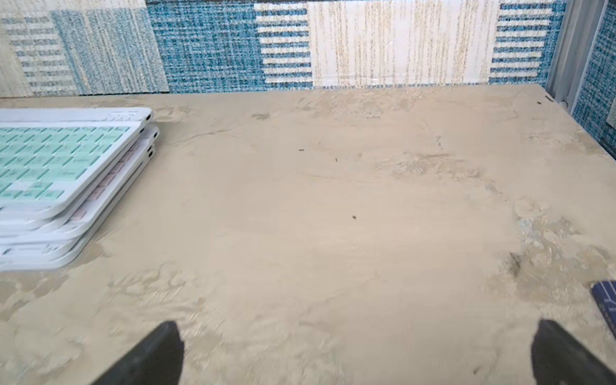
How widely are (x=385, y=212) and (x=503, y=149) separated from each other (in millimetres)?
154

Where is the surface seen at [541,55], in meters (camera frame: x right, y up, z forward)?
(0.323, 0.175, 0.438)

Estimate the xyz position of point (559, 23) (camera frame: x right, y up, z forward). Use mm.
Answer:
(333, 207, 411)

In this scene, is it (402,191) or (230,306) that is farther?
(402,191)

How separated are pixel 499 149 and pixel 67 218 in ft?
1.280

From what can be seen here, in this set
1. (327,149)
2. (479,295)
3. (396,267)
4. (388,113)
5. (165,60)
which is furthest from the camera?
(165,60)

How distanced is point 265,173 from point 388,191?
0.401 feet

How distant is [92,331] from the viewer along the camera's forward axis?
0.849ft

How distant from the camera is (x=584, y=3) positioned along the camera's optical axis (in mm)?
372

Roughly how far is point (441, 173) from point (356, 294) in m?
0.149

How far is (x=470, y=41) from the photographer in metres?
0.440

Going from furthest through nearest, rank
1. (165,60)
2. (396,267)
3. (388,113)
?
(165,60) > (388,113) > (396,267)

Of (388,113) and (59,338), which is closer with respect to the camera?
(59,338)

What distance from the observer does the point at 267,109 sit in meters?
0.453

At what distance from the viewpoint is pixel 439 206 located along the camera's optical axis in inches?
11.91

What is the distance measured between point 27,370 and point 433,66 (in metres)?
0.476

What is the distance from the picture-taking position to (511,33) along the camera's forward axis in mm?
427

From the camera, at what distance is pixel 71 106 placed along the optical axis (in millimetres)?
515

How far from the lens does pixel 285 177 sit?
35.4 cm

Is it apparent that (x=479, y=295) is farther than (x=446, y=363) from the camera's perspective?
Yes

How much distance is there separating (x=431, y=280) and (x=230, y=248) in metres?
0.154

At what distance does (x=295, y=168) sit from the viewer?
36.4cm

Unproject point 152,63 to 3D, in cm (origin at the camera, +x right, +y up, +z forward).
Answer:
(-21.4, 17.1, 51.8)
